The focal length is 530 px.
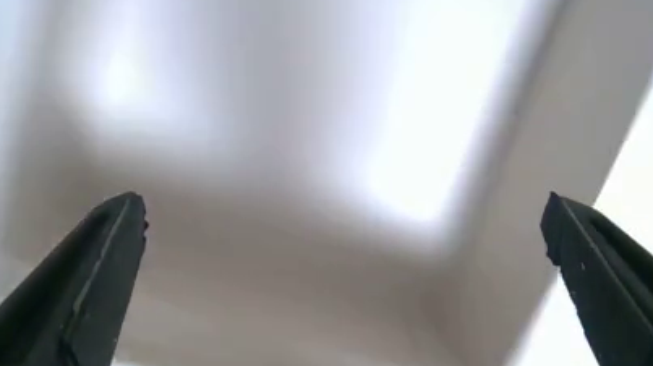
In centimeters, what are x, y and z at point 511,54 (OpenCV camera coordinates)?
(15.3, -10.7, 45.4)

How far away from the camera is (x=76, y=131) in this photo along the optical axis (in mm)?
406

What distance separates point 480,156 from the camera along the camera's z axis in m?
0.471

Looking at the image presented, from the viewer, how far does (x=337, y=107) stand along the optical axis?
1.479ft

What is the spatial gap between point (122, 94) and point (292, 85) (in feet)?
0.446

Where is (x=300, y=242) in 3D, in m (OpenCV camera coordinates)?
(-0.024, 0.053, 0.467)

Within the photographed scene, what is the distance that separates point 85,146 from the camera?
16.26 inches

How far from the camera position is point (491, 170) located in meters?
0.459

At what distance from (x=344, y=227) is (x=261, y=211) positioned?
0.247 ft

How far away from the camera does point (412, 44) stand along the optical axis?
0.448m

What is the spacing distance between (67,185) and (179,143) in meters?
0.092

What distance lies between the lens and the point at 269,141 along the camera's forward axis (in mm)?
448

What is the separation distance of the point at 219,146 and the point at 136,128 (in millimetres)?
67

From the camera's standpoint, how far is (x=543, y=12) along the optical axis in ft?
1.459

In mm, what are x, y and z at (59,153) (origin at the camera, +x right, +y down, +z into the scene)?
(-199, -22, 388)

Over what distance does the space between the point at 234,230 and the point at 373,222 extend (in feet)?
0.408

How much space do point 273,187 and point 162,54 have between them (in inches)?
5.45

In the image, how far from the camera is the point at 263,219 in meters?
0.460
